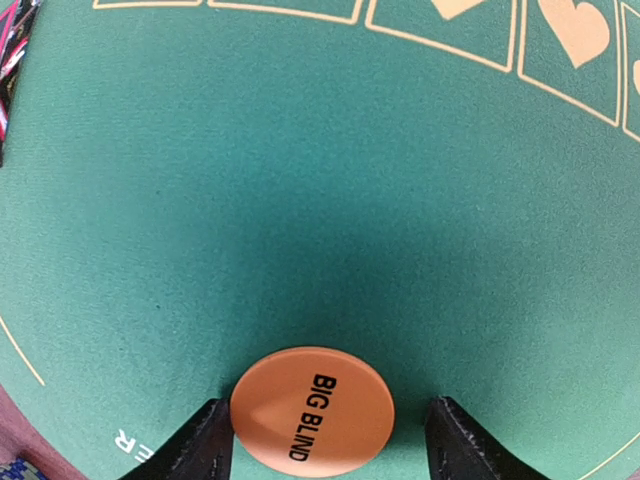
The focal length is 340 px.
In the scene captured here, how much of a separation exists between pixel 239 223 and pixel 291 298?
0.024m

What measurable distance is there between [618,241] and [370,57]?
9.8 centimetres

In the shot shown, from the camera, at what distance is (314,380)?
0.285ft

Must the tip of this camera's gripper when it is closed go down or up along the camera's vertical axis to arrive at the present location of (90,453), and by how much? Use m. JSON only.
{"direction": "down", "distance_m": 0.038}

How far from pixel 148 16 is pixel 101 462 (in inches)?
6.66

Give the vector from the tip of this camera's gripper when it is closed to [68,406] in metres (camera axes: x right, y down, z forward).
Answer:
(-0.104, 0.013, 0.005)

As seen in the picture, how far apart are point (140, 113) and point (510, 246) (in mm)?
110

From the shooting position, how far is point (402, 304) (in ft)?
0.286

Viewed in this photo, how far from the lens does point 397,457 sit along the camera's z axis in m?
0.095

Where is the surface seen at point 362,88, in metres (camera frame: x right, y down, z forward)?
(0.009, -0.038, 0.080)

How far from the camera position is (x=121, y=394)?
9.4 cm

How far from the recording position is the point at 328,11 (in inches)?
3.03

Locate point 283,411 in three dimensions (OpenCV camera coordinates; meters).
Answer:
(-0.012, 0.050, 0.088)

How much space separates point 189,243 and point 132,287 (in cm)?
2.4

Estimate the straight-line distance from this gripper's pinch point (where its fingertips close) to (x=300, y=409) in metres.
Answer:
0.011

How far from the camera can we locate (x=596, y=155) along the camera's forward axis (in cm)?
8.0

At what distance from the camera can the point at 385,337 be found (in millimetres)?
89

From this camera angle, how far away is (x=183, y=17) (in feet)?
0.254

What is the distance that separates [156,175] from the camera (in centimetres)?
8.4

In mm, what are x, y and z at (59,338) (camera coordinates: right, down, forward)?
(-96, 36, 92)

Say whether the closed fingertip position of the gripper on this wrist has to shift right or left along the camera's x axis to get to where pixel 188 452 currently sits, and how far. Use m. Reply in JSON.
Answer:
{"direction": "left", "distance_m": 0.034}

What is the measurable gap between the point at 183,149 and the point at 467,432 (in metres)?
0.103
